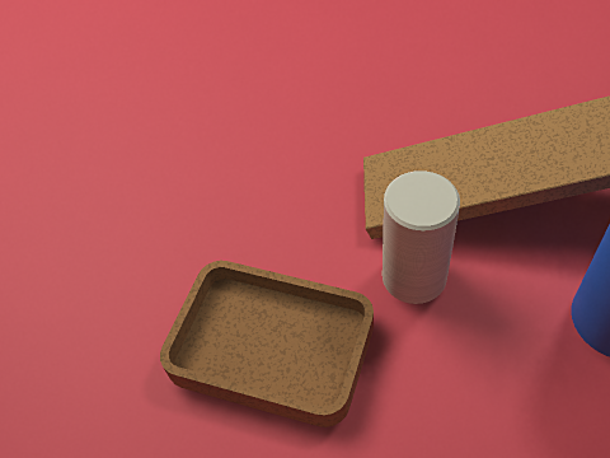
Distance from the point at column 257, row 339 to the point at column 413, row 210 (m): 0.10
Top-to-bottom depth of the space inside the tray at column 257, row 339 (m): 0.01
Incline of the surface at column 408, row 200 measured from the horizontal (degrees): 0
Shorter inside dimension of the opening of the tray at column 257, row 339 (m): 0.05
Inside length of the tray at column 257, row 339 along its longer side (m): 0.08
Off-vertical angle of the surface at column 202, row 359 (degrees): 90
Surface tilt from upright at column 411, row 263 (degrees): 0
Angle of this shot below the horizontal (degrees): 54
